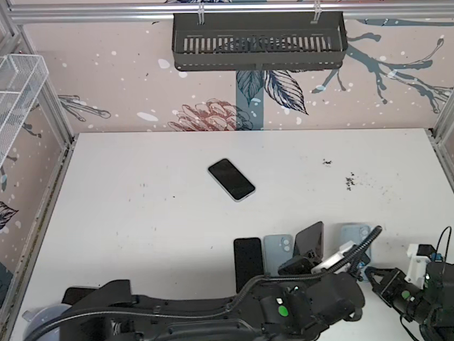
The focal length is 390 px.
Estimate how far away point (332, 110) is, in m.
1.243
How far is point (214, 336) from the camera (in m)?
0.496
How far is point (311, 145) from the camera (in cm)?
123.8
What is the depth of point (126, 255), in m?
0.982
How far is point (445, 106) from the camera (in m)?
1.222
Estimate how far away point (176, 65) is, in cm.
94.5
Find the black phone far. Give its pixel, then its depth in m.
(236, 184), 1.147 m
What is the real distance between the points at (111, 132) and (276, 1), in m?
0.657
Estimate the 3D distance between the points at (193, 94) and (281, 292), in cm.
76.5
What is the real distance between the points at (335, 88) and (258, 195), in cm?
40.8
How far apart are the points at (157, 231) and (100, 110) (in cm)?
46.0
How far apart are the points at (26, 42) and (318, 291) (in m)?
0.950
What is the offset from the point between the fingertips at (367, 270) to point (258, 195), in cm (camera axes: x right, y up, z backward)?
-22.9, 15.2, -21.6
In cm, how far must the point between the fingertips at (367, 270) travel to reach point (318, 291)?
36.1
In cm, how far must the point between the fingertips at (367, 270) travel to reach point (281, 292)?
37.2
